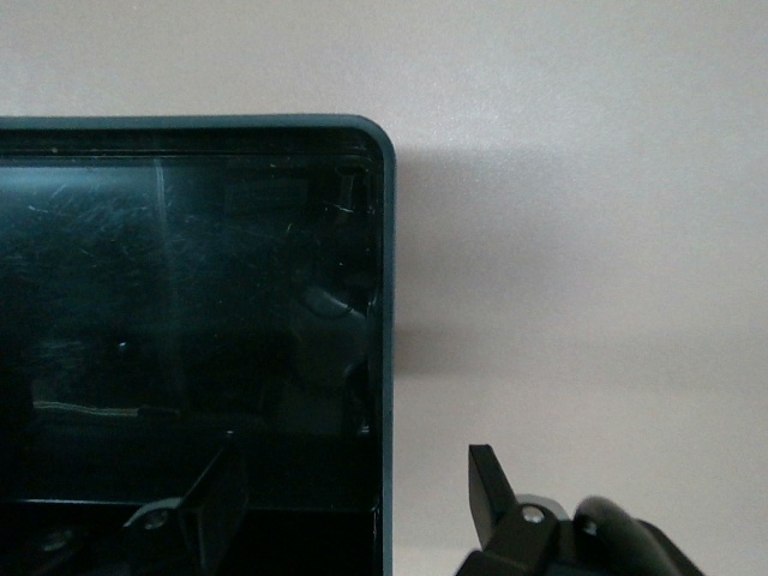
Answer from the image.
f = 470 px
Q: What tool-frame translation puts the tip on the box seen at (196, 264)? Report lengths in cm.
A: Left 8.8 centimeters, then up 6.3 centimeters, then forward 8.7 centimeters
